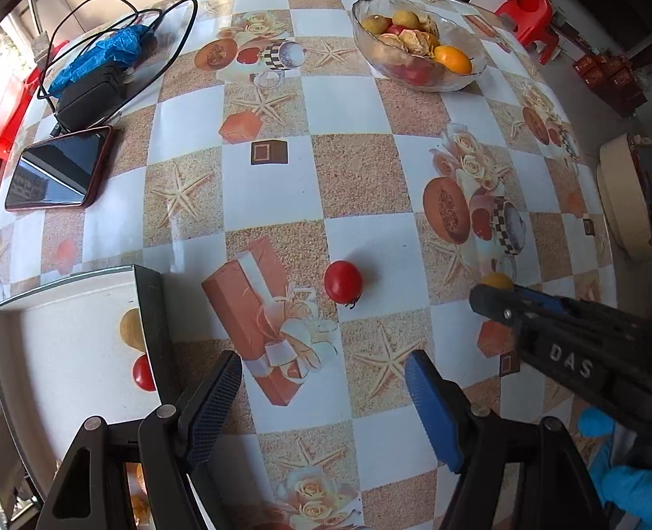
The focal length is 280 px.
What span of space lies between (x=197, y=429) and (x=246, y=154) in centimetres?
16.2

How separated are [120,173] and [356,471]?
274 mm

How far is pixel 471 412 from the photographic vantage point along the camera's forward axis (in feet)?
0.218

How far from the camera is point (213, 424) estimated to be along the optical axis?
0.075 metres

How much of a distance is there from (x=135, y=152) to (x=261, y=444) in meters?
0.226

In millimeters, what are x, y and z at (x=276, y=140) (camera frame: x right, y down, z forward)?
(-33, -85, 174)

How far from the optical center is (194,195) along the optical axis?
16.1 centimetres

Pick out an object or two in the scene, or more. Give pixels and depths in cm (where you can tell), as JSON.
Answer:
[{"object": "tomato", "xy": [343, 281], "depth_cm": 14.8}, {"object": "red fruit", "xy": [143, 373], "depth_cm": 12.5}, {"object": "tray", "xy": [59, 355]}]

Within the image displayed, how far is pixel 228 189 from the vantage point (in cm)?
16.4

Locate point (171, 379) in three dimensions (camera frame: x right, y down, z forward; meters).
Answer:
(-0.090, 0.065, 0.133)

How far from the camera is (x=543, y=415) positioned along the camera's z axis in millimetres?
172

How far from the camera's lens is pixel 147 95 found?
0.553 ft

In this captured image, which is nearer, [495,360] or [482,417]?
[482,417]

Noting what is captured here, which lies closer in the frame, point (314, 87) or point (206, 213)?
point (206, 213)

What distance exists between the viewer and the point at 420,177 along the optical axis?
18.3cm

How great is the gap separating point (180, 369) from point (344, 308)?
0.360ft

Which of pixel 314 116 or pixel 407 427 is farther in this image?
pixel 314 116

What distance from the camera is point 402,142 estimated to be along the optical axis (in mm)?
186
